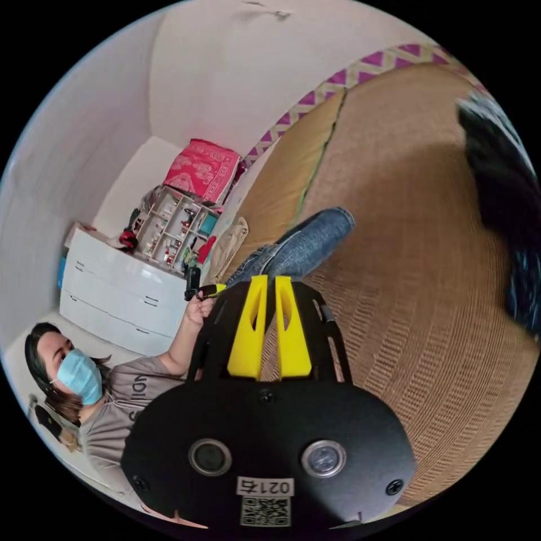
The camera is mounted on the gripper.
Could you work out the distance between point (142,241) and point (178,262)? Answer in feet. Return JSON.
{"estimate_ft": 2.6}
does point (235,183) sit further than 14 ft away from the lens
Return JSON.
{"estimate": false}
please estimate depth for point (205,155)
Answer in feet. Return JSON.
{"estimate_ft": 6.9}
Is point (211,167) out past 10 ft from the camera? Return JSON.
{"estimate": false}
